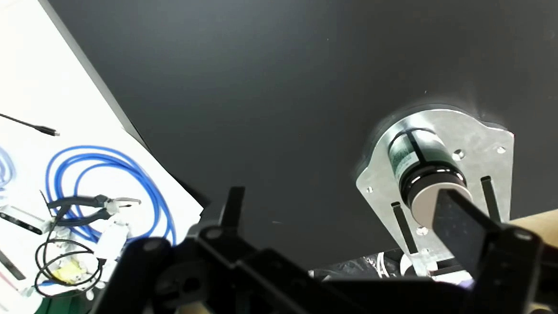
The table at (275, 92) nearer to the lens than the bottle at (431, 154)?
No.
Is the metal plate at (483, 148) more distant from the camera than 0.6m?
No.
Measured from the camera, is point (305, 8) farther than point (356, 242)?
No.
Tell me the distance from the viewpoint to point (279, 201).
Maybe 0.519m.
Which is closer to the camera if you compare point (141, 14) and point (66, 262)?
That's point (141, 14).
